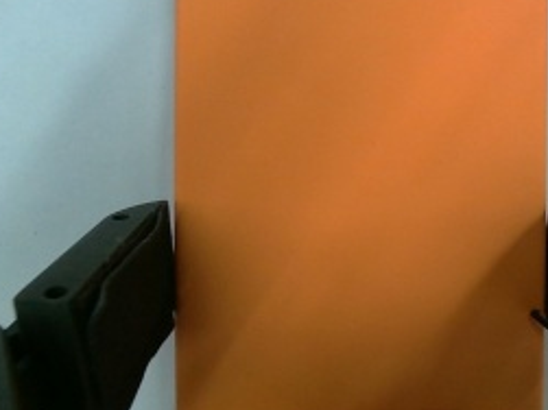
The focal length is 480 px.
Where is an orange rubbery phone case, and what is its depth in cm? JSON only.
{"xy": [361, 70], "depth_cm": 8.8}
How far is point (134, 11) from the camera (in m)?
0.106
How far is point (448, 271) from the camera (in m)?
0.089
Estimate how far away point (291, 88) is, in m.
0.088
